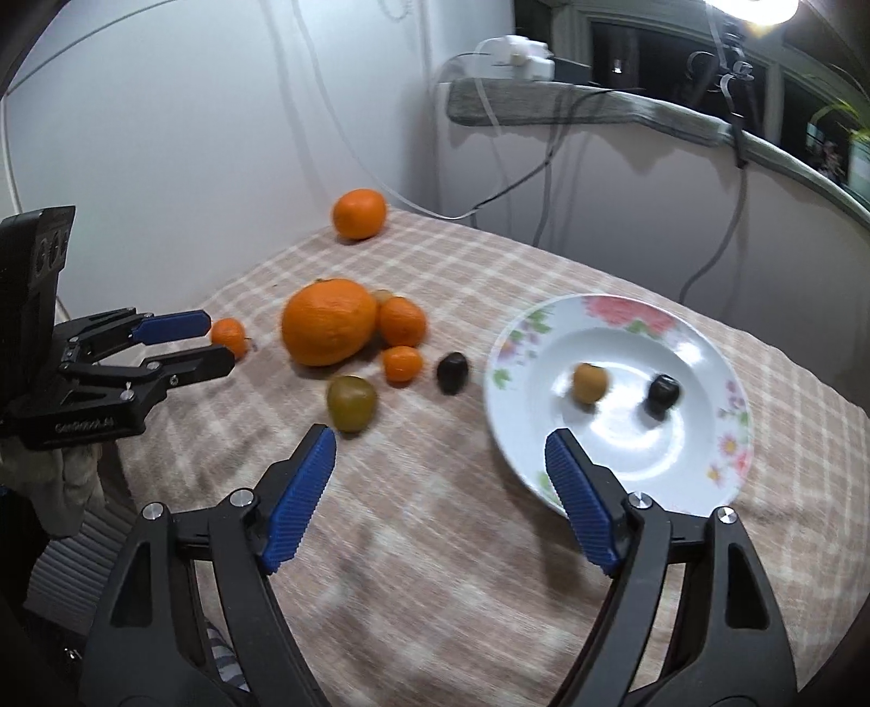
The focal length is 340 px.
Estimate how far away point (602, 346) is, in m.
0.224
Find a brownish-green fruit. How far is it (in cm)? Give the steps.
Pixel: (352, 398)
Opposite edges: (351, 376), (351, 432)
Span in the image = 432 − 376 = 56 px
Physical span ≈ 3.4 cm
Depth = focal length × physical span / span in the image = 340 × 3.4 / 56 = 20.6 cm
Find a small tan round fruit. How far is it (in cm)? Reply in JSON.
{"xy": [590, 379], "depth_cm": 18.6}
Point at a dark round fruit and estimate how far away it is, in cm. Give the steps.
Pixel: (451, 371)
Opposite edges: (452, 352), (452, 395)
Span in the image = 395 − 352 = 43 px
Physical span ≈ 2.8 cm
Depth = focal length × physical span / span in the image = 340 × 2.8 / 43 = 22.1 cm
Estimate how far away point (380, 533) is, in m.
0.152
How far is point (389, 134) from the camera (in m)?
0.464
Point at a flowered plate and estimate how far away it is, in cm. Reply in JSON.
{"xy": [690, 460], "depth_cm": 15.0}
